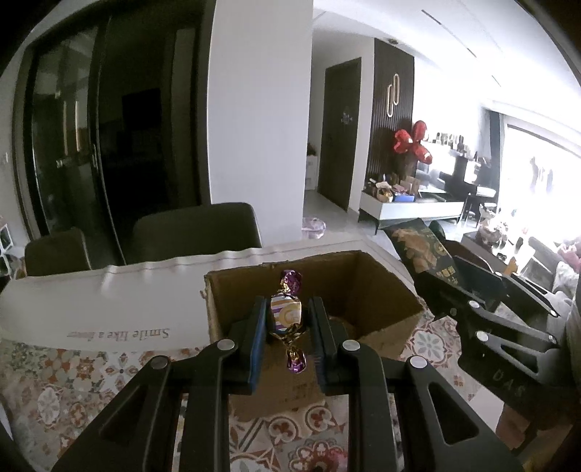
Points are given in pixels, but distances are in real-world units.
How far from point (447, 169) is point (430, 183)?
0.512 meters

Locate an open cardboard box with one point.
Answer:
(366, 283)

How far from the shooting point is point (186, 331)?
0.359 metres

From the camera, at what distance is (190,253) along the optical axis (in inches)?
23.01

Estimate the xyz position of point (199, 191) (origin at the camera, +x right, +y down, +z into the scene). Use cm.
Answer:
(-51.6, -32.5, 121.4)

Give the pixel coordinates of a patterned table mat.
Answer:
(73, 381)

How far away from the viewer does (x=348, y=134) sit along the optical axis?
8.597 ft

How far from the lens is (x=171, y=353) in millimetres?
311

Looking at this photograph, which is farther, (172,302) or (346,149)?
(346,149)

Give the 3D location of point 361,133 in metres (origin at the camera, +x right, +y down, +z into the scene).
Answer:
(0.876, -1.357, 2.315)

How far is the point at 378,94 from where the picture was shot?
191.3cm

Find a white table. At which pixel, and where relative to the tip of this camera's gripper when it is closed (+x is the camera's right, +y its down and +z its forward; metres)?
[108, 297], offset (-0.428, 0.085, 0.266)

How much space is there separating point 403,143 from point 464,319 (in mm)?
2737

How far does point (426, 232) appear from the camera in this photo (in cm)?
15.4

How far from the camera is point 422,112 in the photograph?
2.157 metres

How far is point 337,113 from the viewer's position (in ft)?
9.040

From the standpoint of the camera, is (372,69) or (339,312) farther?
(372,69)

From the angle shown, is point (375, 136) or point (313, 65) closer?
point (375, 136)

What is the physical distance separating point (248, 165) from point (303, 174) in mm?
360

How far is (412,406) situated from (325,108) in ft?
12.156
